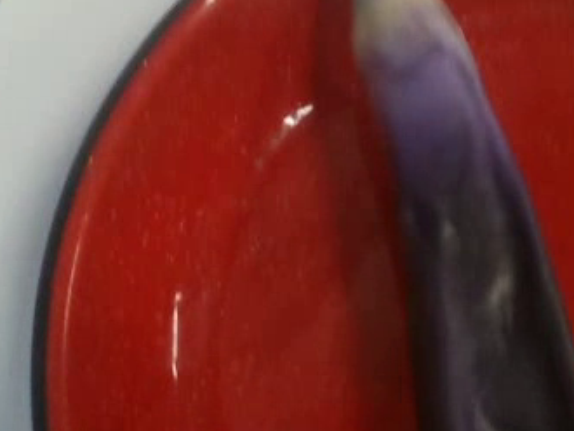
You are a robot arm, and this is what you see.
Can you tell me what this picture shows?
It shows a close-up of a purple eggplant over a shiny red plate with a dark rim.
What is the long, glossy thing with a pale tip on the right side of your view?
A purple eggplant
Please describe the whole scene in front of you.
A glossy red plate with a dark rim fills most of my view, resting on a pale surface that shows at the left. A dark purple eggplant with a paler end lies across the right side, looking a little blurry. Bright reflections show on the plate.
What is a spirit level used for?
It is used to check whether a surface is level or upright.
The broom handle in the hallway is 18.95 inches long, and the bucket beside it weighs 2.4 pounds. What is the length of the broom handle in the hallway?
18.95 inches
Depth estimate for the red plate seen at <160, 327>, please.
Estimated at 0.242 m.
